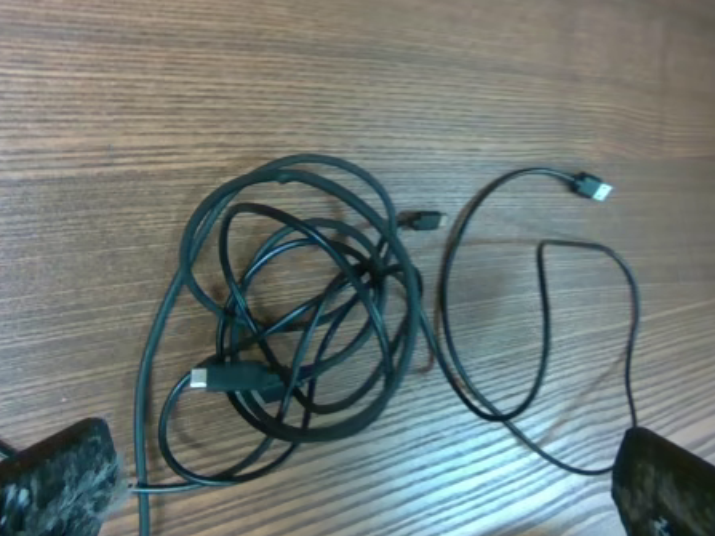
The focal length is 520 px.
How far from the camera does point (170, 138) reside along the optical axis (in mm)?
223

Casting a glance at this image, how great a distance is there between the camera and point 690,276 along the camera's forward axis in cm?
41.2

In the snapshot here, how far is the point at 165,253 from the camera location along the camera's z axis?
0.743ft

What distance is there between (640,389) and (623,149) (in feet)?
0.601

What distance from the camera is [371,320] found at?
25.1 centimetres

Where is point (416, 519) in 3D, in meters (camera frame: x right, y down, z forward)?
(0.035, 0.147, 0.302)

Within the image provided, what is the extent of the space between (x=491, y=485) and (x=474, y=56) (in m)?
0.262

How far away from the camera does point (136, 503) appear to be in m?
0.229

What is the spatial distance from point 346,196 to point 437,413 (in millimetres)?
139

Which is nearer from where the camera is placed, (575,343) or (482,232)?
(482,232)

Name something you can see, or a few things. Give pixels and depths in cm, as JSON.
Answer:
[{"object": "USB plug", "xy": [591, 188], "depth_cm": 33.5}]

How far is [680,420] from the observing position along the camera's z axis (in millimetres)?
424

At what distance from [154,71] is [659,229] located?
1.188 ft

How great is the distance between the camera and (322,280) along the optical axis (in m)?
0.262

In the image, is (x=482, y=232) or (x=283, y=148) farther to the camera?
(x=482, y=232)

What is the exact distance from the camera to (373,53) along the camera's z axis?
26.4cm

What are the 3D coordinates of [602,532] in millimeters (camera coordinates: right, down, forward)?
(186, 201, 386)

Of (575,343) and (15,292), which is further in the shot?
(575,343)
